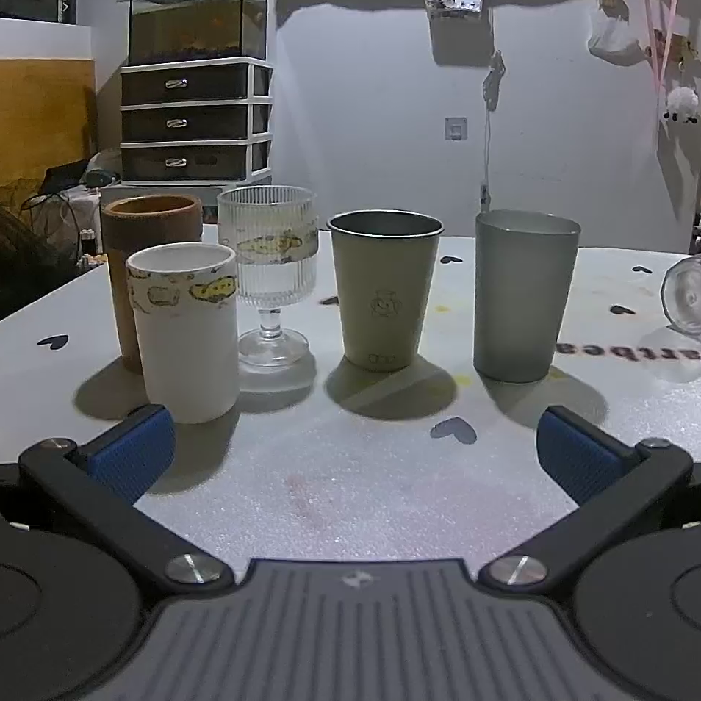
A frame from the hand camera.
If you read the photo like a line of Hebrew text, does the grey tumbler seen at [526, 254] come after or before the middle?
before
Taking error as where the robot ended minus where it should be, in image x increasing rightward: if it should be at the brown cup seen at [134, 225] but ended at the grey tumbler, is the error positive or negative?
positive
To get the brown cup seen at [134, 225] out of the picture by the shortest sideways route, do I slide it right or left?
left
